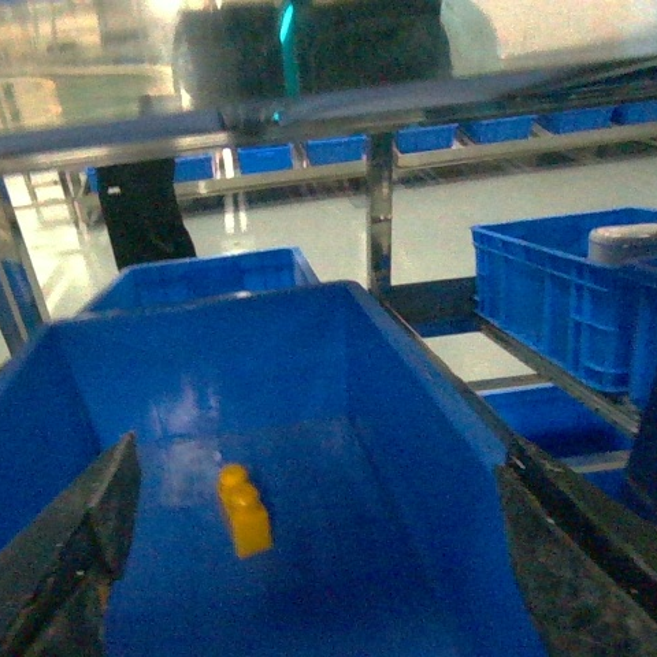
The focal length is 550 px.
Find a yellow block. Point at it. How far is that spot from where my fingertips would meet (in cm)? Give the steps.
Where the fingertips would meet: at (313, 465), depth ≈ 10.0 cm
Yellow block: at (244, 511), depth ≈ 46.5 cm
Forward = object depth − fingertip depth = 46.5 − 10.0 = 36.5 cm
Right of the fingertips ≈ -2.7 cm
Down from the fingertips ≈ 12.1 cm
Straight-line distance = √(forward² + right² + down²) = √(36.5² + (-2.7)² + 12.1²) = 38.5 cm
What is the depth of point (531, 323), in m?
0.832
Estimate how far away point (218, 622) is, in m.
0.427
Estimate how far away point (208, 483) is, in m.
0.575
